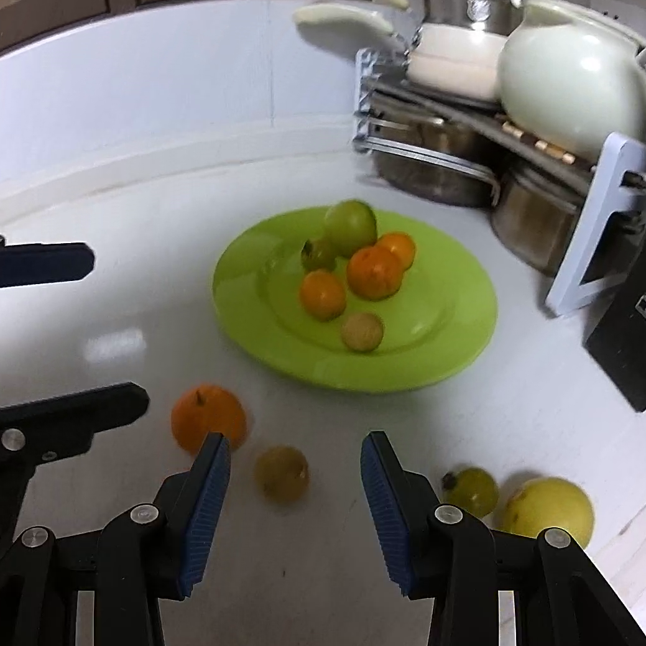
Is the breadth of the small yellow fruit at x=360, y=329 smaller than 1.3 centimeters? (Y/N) N
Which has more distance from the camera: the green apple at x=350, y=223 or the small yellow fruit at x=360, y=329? green apple
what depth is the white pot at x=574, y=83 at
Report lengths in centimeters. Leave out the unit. 17.6
